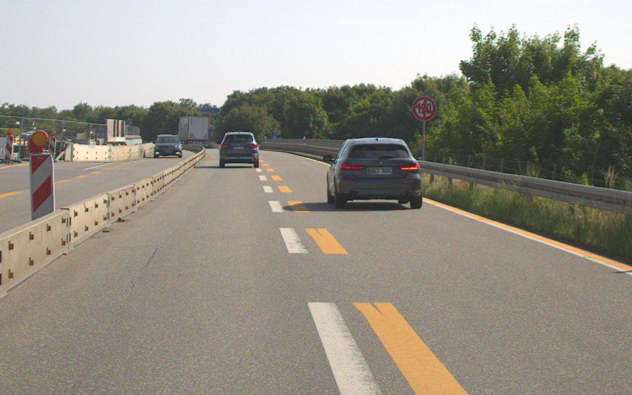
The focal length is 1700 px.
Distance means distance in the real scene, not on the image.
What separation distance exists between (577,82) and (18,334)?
189 feet

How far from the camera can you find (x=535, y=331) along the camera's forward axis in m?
13.3

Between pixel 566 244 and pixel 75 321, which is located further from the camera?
pixel 566 244

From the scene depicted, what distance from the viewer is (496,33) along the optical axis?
70553 millimetres

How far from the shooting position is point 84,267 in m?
18.8

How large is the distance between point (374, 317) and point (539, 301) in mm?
2078

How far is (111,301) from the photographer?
15.0 m

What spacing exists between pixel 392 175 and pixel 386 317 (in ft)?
63.1

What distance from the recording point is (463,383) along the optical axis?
10568mm

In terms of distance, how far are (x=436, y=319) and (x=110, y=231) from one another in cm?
1129

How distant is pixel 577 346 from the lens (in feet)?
41.1

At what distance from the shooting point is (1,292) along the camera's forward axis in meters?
14.2

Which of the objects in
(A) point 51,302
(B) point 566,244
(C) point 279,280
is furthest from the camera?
(B) point 566,244

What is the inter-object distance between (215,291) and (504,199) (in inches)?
676

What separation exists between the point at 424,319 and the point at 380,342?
1.67 meters

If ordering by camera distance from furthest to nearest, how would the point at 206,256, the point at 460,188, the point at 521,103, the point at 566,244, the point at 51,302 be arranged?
the point at 521,103, the point at 460,188, the point at 566,244, the point at 206,256, the point at 51,302

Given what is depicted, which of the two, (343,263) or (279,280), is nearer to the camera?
(279,280)

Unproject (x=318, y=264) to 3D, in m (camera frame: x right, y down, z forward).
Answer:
(0.04, 0.76, 19.40)

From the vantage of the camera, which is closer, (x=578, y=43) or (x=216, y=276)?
(x=216, y=276)

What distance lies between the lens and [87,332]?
12798 millimetres

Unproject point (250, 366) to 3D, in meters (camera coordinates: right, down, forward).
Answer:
(-0.43, 1.10, 11.13)

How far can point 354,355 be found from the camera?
11783 mm

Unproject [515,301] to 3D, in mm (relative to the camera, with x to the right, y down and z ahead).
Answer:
(1817, 944, 15591)
